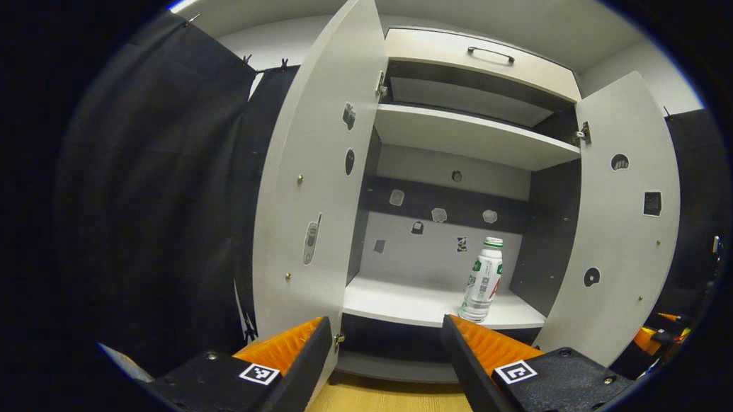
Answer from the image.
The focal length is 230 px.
Estimate the true distance between point x=491, y=94 and point x=566, y=194.
A. 0.578 m
B. 0.352 m
=> B
how far away is point x=263, y=101 from the camera in this shot
A. 0.528 m
B. 0.945 m
=> B
How far away does point x=566, y=194 sit from the point where this was shot?
A. 0.735 m
B. 1.409 m
C. 2.702 m
D. 0.383 m
=> D
How far is point x=258, y=156 from me, looking through this camera?
A. 1.861 m
B. 0.913 m
C. 0.639 m
D. 1.303 m
=> B
Point x=263, y=101 and point x=564, y=213: distance?
A. 0.248 m
B. 0.746 m
C. 1.293 m
D. 0.430 m
=> C
From this vantage point, how far off is point x=491, y=94?
A. 0.467 m
B. 0.806 m
=> A
